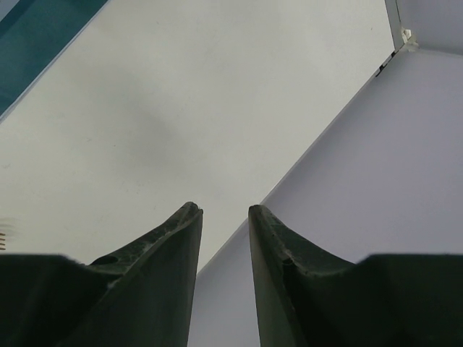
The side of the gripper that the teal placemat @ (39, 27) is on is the left.
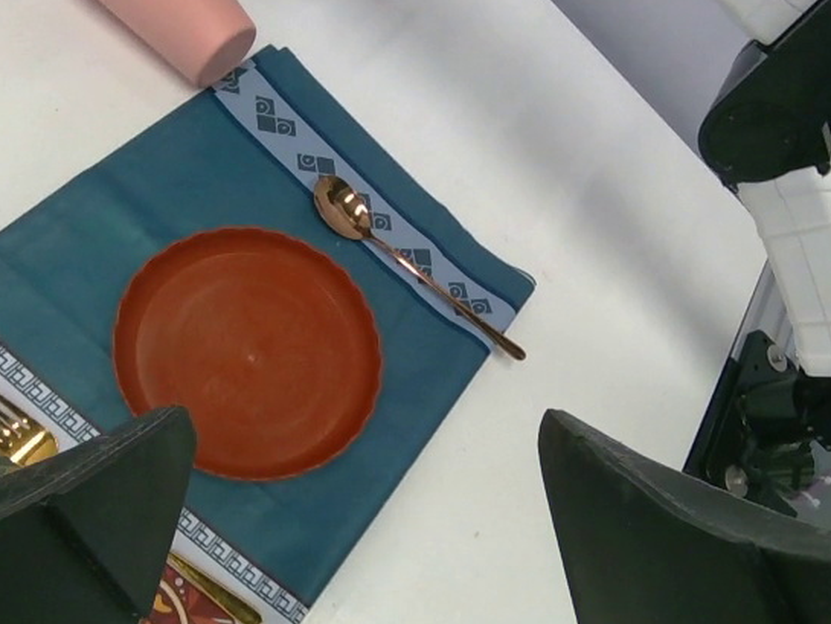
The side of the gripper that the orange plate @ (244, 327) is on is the left.
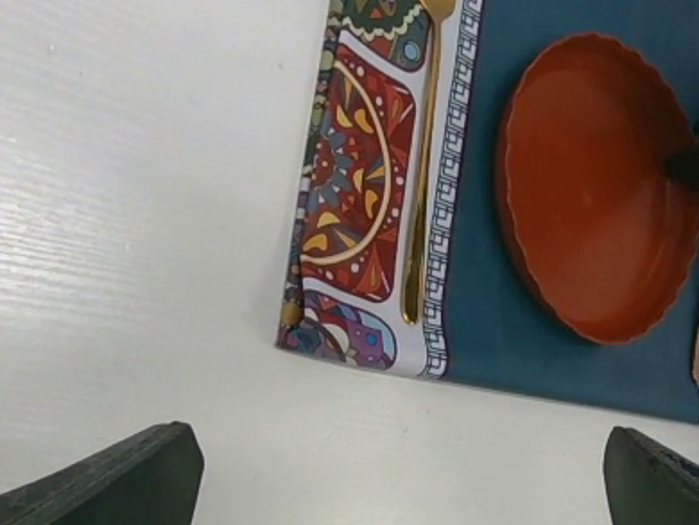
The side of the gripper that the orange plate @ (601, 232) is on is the right.
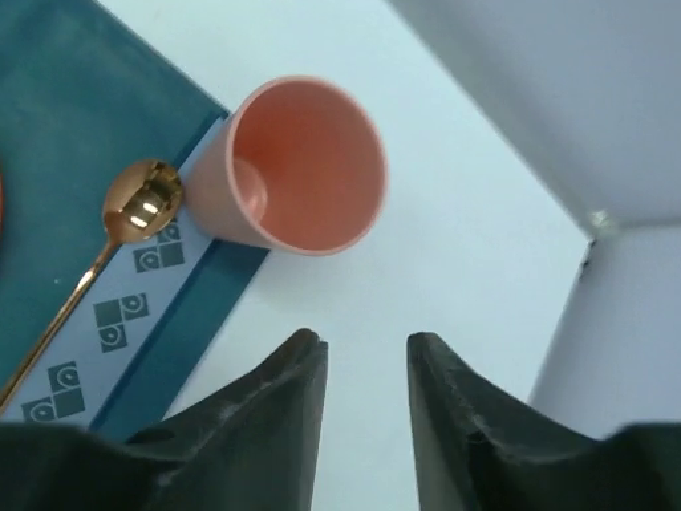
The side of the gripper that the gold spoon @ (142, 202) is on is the left.
